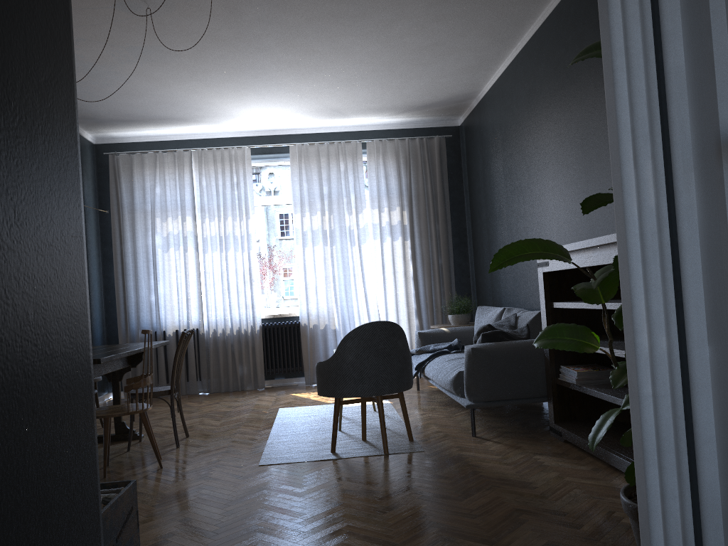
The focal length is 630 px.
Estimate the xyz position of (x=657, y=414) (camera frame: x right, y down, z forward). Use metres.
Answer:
(0.34, 0.15, 0.74)

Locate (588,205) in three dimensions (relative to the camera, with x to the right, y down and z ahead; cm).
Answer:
(74, -25, 207)

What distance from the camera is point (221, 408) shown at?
6.01 metres

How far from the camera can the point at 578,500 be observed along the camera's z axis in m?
2.78

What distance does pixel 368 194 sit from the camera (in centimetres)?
734

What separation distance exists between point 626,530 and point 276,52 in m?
4.28

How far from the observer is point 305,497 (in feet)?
10.1

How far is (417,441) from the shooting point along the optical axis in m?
4.07

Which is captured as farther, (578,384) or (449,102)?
(449,102)

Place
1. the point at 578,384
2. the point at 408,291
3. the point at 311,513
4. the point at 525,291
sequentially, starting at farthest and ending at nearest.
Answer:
the point at 408,291 → the point at 525,291 → the point at 578,384 → the point at 311,513

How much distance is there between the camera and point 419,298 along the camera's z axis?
729 cm

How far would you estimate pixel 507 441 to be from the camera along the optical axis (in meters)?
3.94

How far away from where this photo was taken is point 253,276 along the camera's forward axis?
717 centimetres

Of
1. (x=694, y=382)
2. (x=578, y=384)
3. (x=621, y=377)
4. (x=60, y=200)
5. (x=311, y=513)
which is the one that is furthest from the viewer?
(x=578, y=384)

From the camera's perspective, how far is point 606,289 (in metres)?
1.81

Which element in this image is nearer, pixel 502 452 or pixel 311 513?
pixel 311 513

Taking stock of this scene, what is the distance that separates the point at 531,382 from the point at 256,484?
6.08 feet

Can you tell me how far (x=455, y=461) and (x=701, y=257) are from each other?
3037 millimetres

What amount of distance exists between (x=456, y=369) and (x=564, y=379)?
96 cm

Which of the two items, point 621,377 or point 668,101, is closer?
point 668,101

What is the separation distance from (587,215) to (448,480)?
2.09 metres

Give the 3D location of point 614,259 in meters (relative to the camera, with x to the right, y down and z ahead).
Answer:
(0.73, -0.07, 1.85)

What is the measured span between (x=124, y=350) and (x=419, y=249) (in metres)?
4.06
